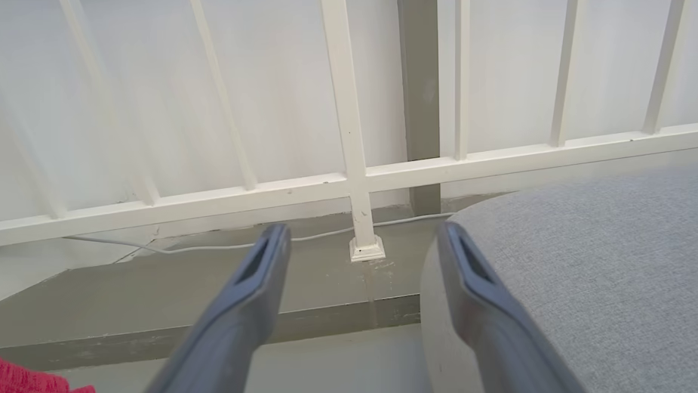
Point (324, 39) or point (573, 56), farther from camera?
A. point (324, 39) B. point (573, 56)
A. point (324, 39)
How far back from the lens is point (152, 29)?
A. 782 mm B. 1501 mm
A. 782 mm
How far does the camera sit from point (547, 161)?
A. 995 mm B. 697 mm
B. 697 mm
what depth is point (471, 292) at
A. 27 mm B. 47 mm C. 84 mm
C. 84 mm
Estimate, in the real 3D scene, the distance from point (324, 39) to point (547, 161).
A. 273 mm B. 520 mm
B. 520 mm
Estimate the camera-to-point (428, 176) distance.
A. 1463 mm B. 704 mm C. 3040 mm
B. 704 mm
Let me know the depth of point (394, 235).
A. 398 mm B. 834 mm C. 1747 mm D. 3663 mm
B. 834 mm
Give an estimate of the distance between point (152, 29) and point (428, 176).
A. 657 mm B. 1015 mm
A. 657 mm
